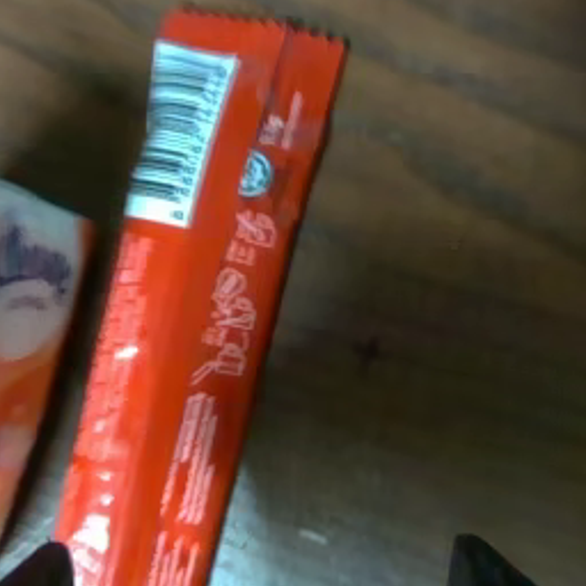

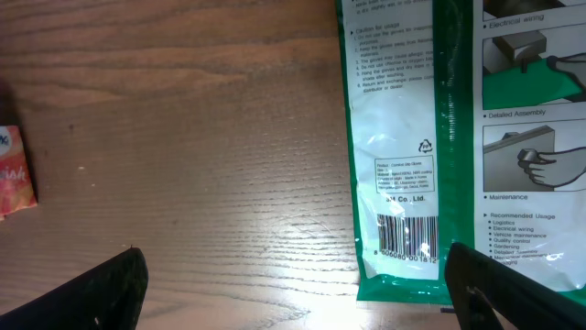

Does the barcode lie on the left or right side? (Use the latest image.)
right
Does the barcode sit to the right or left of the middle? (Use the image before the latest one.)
left
